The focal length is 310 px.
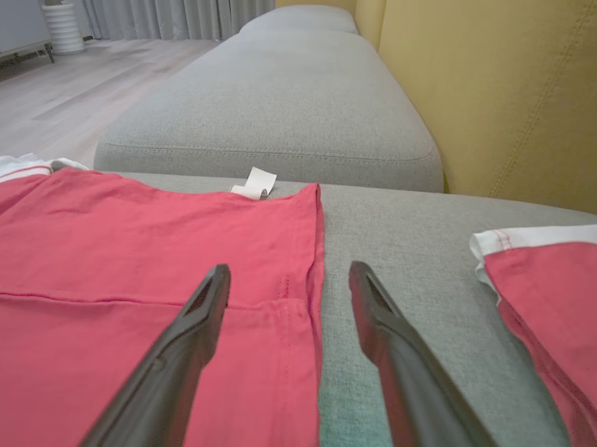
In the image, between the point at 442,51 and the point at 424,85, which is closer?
the point at 442,51

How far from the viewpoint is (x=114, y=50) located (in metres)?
2.763

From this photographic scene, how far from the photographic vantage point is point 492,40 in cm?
42.5

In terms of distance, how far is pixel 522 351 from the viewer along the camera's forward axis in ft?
0.511

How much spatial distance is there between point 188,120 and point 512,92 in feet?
1.418

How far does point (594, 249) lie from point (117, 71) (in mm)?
2690

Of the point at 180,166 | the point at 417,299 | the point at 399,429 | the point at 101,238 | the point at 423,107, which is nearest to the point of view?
the point at 399,429

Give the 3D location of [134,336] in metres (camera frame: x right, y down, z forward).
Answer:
(-0.079, 0.054, 0.140)

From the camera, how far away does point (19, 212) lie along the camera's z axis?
0.211 metres

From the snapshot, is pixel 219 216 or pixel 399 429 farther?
pixel 219 216

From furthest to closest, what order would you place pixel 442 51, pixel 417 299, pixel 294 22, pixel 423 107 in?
pixel 294 22, pixel 423 107, pixel 442 51, pixel 417 299

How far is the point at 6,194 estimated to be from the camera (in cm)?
22.6

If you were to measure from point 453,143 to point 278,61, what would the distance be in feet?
1.421

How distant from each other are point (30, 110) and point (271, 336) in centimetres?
206.5

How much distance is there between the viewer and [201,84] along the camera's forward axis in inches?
22.95

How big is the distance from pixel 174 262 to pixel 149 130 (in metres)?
0.353

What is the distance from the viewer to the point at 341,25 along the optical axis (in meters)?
1.479

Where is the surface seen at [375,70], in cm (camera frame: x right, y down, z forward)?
(17.8, -35.6, 74.8)

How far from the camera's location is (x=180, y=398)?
0.063m

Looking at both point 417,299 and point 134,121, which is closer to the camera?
point 417,299

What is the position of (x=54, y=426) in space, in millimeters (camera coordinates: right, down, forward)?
(-99, 83, 110)

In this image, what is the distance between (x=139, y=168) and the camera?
0.447m

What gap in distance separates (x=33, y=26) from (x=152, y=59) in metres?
0.834
